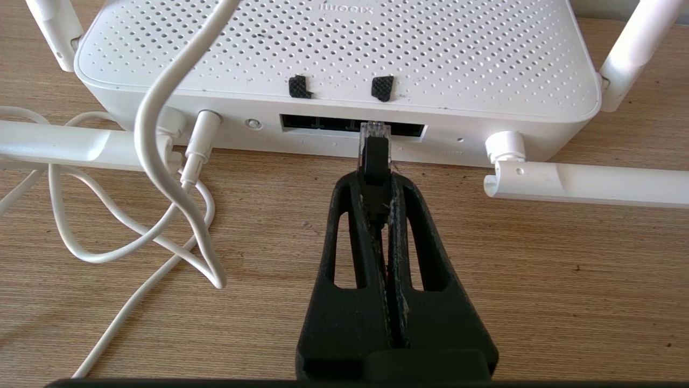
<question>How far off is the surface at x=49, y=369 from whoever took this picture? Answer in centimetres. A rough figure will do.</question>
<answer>Around 12 cm.</answer>
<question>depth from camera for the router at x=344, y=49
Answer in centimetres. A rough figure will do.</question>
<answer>Around 15 cm.</answer>
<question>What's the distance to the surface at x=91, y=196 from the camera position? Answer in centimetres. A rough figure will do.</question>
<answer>Around 16 cm.</answer>
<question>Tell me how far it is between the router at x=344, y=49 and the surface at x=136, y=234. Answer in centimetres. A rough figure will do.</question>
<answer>Around 12 cm.</answer>
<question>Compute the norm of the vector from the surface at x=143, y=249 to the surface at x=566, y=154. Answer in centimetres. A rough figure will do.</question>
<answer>Around 21 cm.</answer>
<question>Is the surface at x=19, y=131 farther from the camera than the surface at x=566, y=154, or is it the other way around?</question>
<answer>The surface at x=566, y=154.</answer>
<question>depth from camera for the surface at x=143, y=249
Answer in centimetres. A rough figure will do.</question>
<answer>Around 15 cm.</answer>
